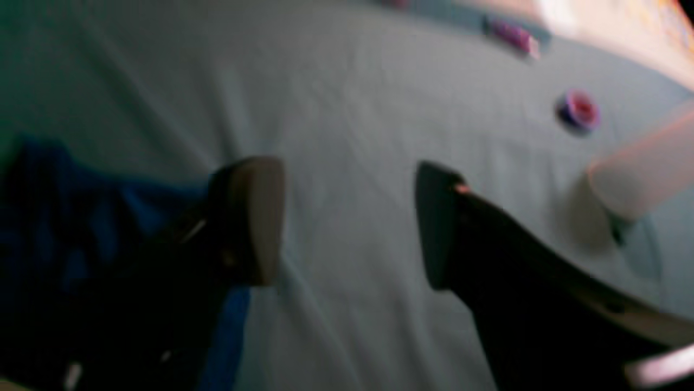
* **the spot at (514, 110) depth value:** 15.7 inches
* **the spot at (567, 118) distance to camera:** 16.3 inches
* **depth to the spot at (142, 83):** 12.1 inches
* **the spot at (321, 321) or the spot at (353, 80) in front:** the spot at (321, 321)
